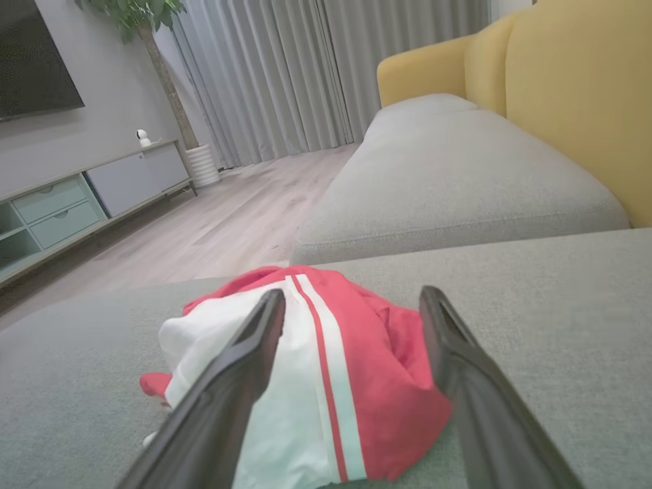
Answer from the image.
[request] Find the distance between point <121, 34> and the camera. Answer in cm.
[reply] Somewhere near 299.2 centimeters.
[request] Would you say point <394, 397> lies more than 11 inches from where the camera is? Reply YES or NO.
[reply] NO
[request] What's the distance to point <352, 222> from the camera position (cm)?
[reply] Depth: 59.5 centimeters.
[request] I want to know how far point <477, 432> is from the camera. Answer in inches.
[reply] Roughly 2.4 inches from the viewpoint.
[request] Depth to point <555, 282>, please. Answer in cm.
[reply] Roughly 26.4 centimeters from the viewpoint.
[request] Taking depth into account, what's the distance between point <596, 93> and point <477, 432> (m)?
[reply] About 0.786 meters apart.
